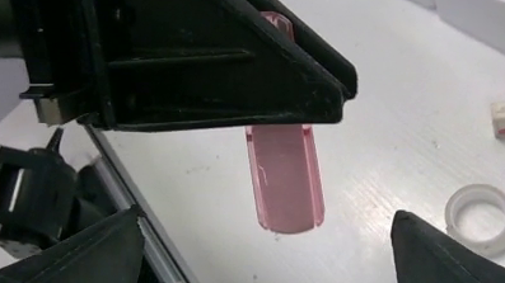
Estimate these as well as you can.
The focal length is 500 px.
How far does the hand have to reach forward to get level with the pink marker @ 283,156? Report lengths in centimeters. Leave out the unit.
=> 4.0
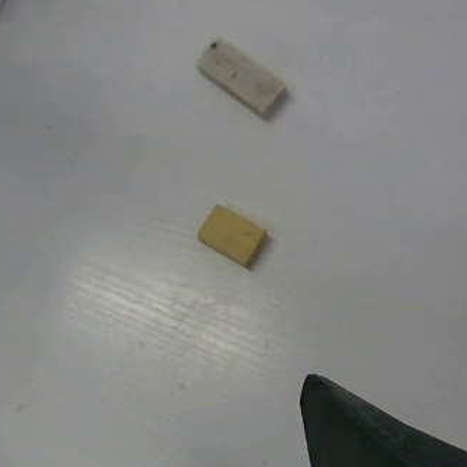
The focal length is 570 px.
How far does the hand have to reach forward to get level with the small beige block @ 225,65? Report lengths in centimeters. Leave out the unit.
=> 23.8
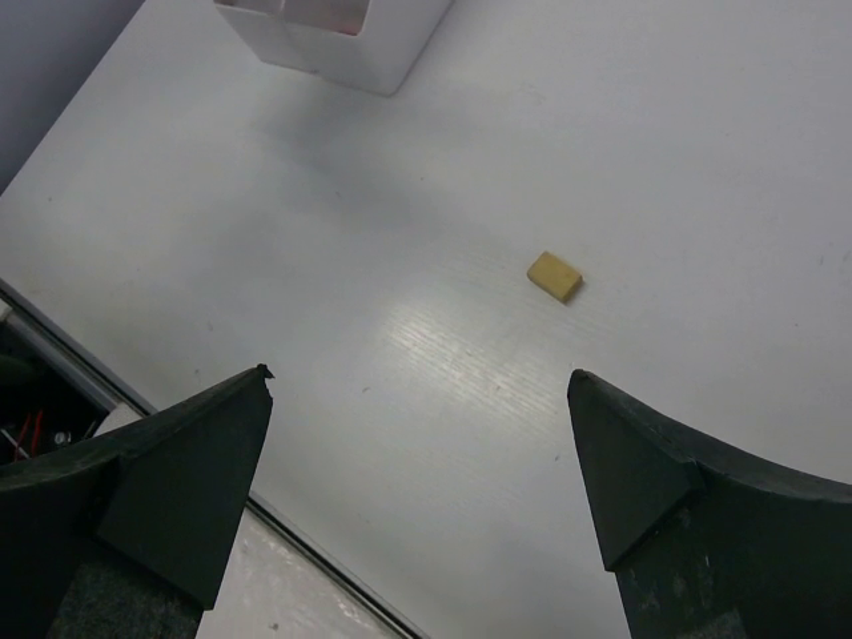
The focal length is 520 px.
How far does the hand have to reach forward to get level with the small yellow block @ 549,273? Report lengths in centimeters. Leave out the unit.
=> 17.3
